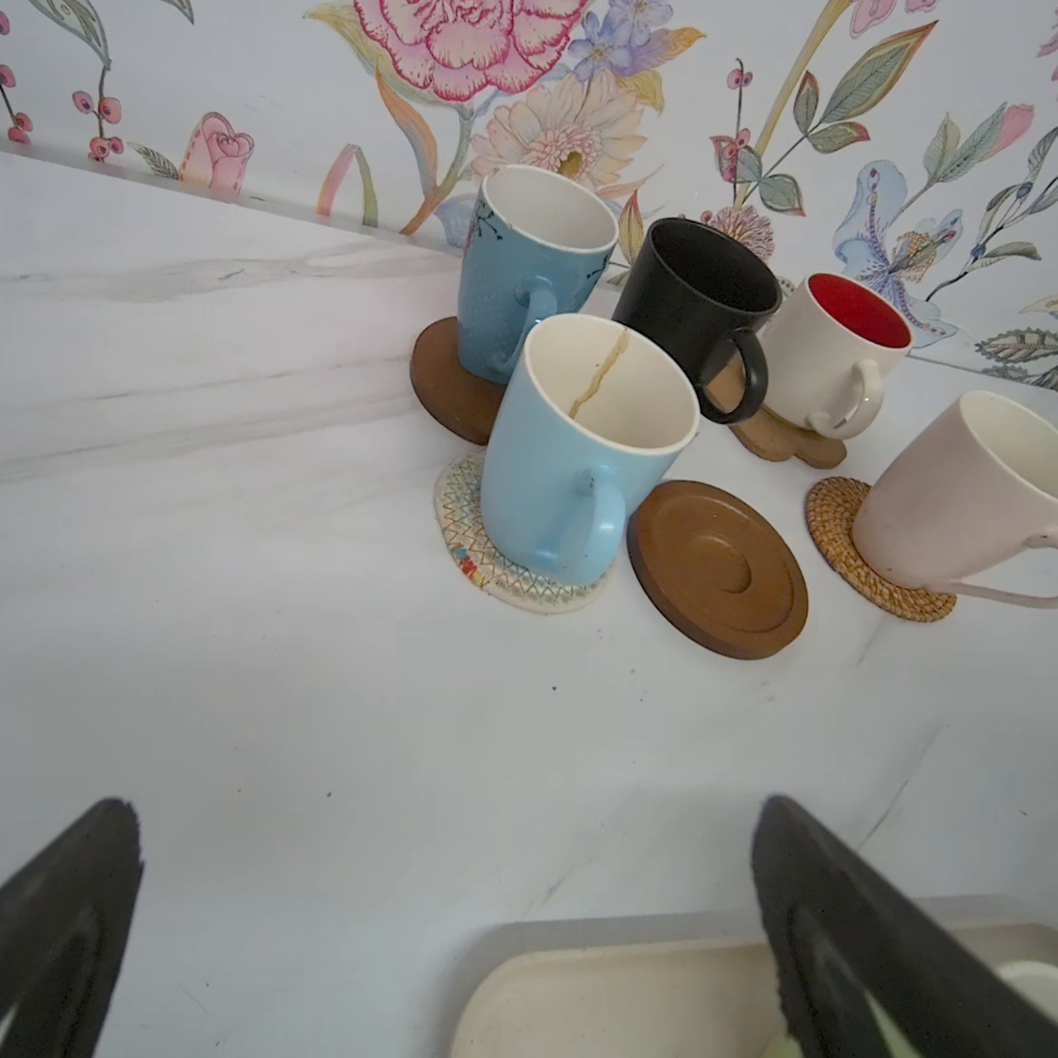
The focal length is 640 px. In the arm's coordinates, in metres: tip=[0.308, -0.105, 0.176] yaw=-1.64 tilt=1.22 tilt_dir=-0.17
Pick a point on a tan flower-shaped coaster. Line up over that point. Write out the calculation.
Tan flower-shaped coaster: at (835, 498)
Spot straight below the gripper: (317, 979)
Gap right in the picture ~ 0.326 m
Gap up in the picture ~ 0.262 m
Picture right, in the arm's axes = (cos(yaw), sin(yaw)) = (cos(-1.64), sin(-1.64)) = (-0.069, -0.998)
Picture up, in the arm's axes = (-sin(yaw), cos(yaw)) = (0.998, -0.069)
Move = gap right * picture right + gap up * picture up = 0.326 * (-0.069, -0.998) + 0.262 * (0.998, -0.069) = (0.239, -0.343) m
Target = tip + move = (0.308, -0.105) + (0.239, -0.343) = (0.547, -0.448) m
Length of the move = sqrt(0.239**2 + (-0.343)**2) = 0.418 m
Lined up before moving (within 0.02 m)? 0.418 >= 0.02, so no
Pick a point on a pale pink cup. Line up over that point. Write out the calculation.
Pale pink cup: at (980, 494)
Spot straight below the gripper: (317, 979)
Gap right in the picture ~ 0.316 m
Gap up in the picture ~ 0.194 m
Picture right, in the arm's axes = (cos(yaw), sin(yaw)) = (cos(-1.64), sin(-1.64)) = (-0.069, -0.998)
Picture up, in the arm's axes = (-sin(yaw), cos(yaw)) = (0.998, -0.069)
Move = gap right * picture right + gap up * picture up = 0.316 * (-0.069, -0.998) + 0.194 * (0.998, -0.069) = (0.172, -0.329) m
Target = tip + move = (0.308, -0.105) + (0.172, -0.329) = (0.480, -0.434) m
Length of the move = sqrt(0.172**2 + (-0.329)**2) = 0.371 m
Lined up before moving (within 0.02 m)? 0.371 >= 0.02, so no
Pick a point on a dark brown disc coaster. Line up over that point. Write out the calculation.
Dark brown disc coaster: at (716, 565)
Spot straight below the gripper: (317, 979)
Gap right in the picture ~ 0.207 m
Gap up in the picture ~ 0.188 m
Picture right, in the arm's axes = (cos(yaw), sin(yaw)) = (cos(-1.64), sin(-1.64)) = (-0.069, -0.998)
Picture up, in the arm's axes = (-sin(yaw), cos(yaw)) = (0.998, -0.069)
Move = gap right * picture right + gap up * picture up = 0.207 * (-0.069, -0.998) + 0.188 * (0.998, -0.069) = (0.173, -0.220) m
Target = tip + move = (0.308, -0.105) + (0.173, -0.220) = (0.481, -0.325) m
Length of the move = sqrt(0.173**2 + (-0.220)**2) = 0.280 m
Lined up before moving (within 0.02 m)? 0.280 >= 0.02, so no
